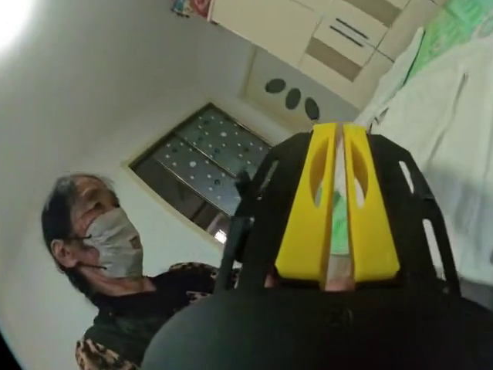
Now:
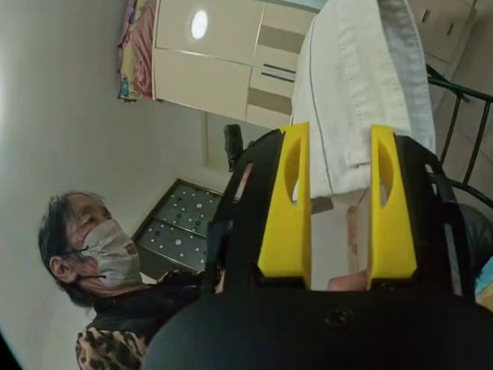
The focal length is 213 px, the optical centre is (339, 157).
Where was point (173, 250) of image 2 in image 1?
[186, 171]
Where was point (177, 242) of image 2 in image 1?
[192, 163]
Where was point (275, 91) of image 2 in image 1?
[340, 50]
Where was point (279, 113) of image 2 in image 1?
[337, 74]
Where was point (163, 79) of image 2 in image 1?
[222, 3]
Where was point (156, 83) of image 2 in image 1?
[214, 4]
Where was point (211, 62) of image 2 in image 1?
out of view
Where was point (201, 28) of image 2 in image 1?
out of view
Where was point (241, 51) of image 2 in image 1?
out of view
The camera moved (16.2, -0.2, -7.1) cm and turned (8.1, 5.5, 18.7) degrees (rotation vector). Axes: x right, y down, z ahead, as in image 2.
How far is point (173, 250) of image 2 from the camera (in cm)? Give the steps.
Same point in image 1: (186, 171)
Lens distortion: too large to triangulate
Depth by eye ~ 243.3 cm
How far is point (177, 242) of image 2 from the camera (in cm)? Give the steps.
Same point in image 1: (192, 163)
Lens distortion: too large to triangulate
Depth by eye ~ 255.4 cm
